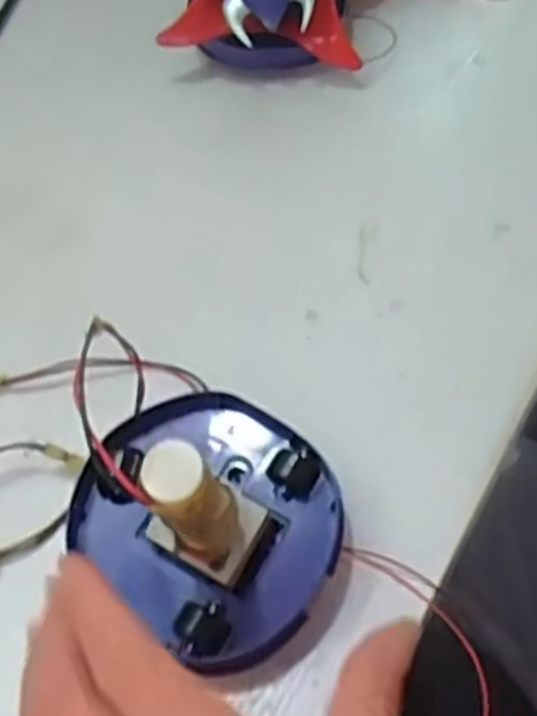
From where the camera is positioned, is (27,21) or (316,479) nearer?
(316,479)

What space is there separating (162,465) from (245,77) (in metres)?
0.344

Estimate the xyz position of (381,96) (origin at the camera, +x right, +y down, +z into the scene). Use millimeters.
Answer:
(76, -175, 546)

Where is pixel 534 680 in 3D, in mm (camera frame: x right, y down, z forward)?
(160, 191, 530)

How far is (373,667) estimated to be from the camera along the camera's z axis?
27.7 centimetres

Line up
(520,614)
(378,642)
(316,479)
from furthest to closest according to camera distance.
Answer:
(520,614), (316,479), (378,642)

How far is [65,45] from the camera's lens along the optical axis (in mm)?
585

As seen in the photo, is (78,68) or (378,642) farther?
(78,68)

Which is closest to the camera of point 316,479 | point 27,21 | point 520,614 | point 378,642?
point 378,642

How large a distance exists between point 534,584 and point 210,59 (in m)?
0.398

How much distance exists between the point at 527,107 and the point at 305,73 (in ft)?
0.510

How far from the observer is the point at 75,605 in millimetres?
275

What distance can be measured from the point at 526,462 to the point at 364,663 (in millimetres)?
324

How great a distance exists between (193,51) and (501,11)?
214 millimetres

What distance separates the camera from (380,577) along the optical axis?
1.204ft

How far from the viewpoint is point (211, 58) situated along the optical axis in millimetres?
552

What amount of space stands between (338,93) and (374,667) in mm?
380

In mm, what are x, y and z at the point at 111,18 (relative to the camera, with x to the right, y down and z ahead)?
(-116, -251, 603)

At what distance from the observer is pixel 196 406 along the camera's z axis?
1.248ft

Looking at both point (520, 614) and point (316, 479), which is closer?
point (316, 479)

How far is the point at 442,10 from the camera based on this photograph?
567 millimetres

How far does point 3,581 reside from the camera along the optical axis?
382 millimetres

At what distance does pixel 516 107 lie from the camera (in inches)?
21.83
